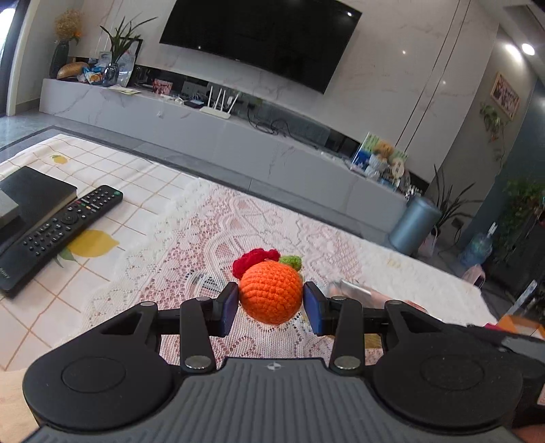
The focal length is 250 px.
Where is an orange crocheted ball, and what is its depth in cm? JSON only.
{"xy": [271, 286], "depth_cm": 12.9}
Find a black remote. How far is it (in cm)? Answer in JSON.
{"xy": [76, 216], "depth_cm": 23.7}
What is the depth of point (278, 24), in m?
1.223
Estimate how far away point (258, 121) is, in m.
1.662
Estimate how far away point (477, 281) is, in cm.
142.9
